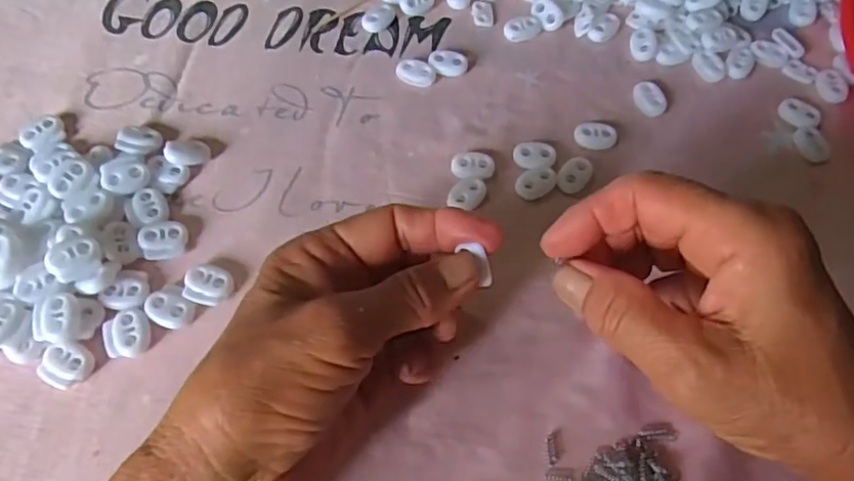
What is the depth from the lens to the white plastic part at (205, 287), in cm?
29.0
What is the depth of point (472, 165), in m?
0.32
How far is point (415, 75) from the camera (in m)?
0.35
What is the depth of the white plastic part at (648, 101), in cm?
35.1
